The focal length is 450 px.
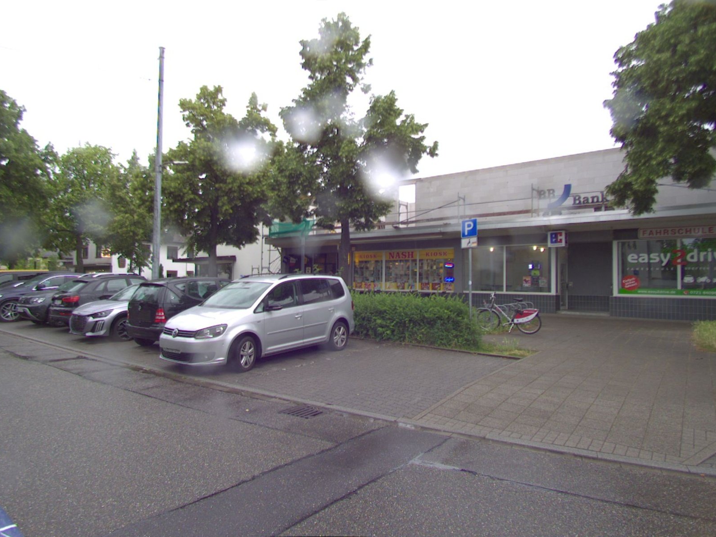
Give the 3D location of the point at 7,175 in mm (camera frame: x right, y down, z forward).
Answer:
(-22070, -5704, 26559)

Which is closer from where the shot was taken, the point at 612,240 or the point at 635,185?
the point at 635,185

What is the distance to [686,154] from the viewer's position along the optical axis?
10668mm

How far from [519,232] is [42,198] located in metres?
28.6

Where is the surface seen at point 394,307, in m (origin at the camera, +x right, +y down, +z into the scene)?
(0.86, 0.92, 10.84)

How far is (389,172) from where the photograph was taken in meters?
16.2

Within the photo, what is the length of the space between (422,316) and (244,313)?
4601mm

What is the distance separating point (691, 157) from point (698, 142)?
3.07 metres

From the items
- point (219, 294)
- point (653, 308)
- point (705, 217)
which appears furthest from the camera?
point (653, 308)

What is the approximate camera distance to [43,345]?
10537 millimetres

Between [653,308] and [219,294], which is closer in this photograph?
[219,294]

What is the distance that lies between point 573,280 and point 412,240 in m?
7.09

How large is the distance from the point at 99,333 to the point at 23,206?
2304 cm

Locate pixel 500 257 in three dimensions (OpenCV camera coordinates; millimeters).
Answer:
(7350, -544, 23797)

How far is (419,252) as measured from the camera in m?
22.8

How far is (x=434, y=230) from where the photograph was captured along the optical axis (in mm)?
20575

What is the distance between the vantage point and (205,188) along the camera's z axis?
76.8 feet

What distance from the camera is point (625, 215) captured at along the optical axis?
1639 centimetres

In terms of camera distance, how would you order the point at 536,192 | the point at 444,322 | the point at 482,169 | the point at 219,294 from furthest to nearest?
1. the point at 482,169
2. the point at 536,192
3. the point at 444,322
4. the point at 219,294

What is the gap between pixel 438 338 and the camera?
402 inches

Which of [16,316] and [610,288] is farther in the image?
[610,288]

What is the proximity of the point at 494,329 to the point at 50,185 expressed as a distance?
28.7 m

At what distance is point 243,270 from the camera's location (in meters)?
35.9
